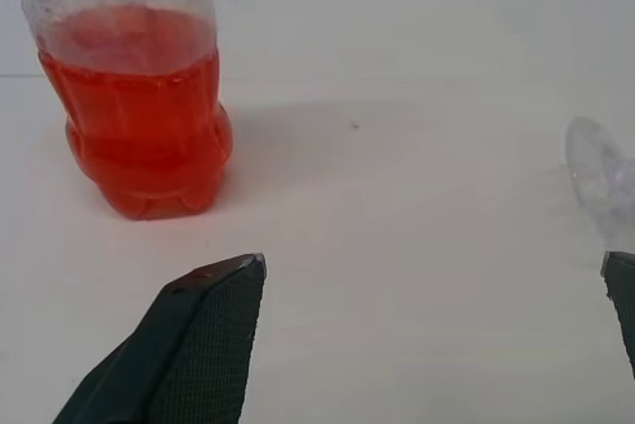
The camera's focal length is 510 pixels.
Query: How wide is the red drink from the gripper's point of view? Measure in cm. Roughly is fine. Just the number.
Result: 6
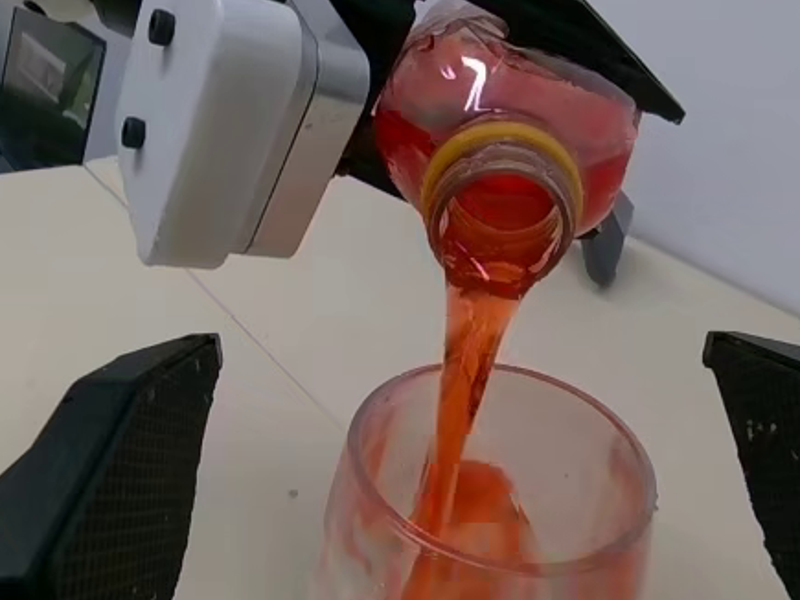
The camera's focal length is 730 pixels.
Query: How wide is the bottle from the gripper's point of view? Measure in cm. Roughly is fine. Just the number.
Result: 6
